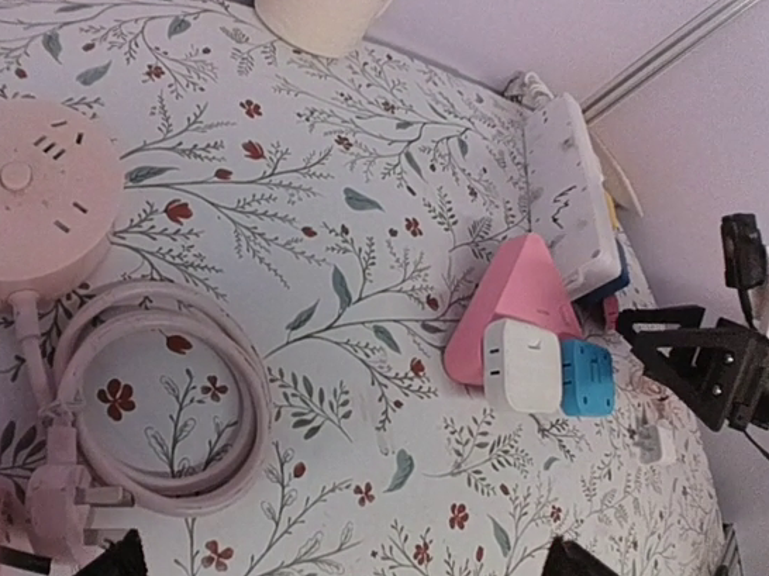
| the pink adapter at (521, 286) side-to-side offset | right: 12 centimetres |
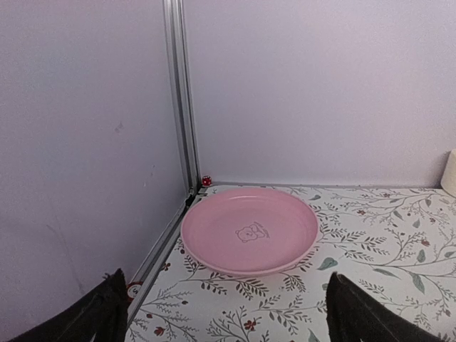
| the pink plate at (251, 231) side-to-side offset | right: 4 centimetres |
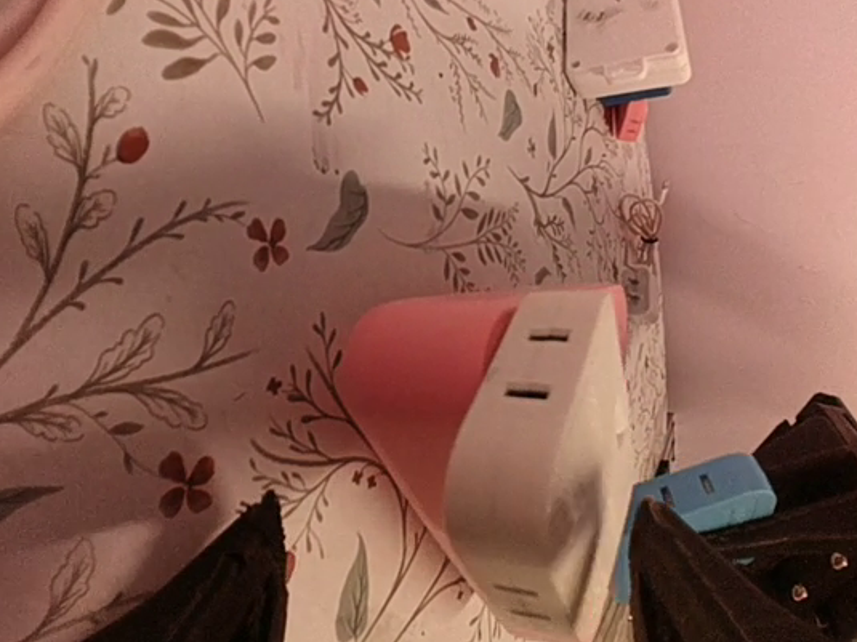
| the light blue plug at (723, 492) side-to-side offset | right: 8 centimetres |
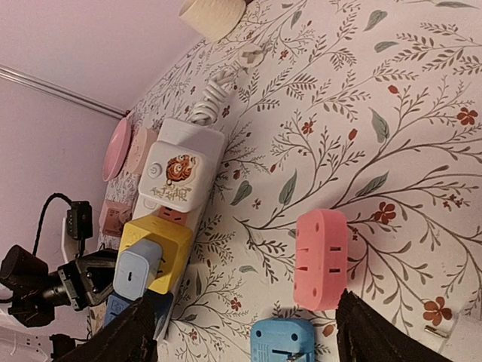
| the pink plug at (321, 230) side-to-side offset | right: 5 centimetres |
